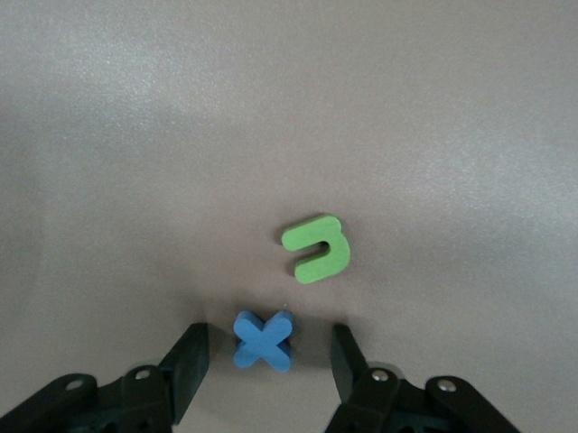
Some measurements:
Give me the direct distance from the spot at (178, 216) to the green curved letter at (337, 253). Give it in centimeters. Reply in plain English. Best guess: 7 cm.
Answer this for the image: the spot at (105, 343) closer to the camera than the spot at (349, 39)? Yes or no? no
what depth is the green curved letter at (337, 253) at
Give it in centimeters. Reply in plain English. Around 14 cm.
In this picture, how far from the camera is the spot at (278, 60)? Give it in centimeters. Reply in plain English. 13 cm, roughly.
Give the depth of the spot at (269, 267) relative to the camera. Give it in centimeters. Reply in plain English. Somewhere near 15 cm.
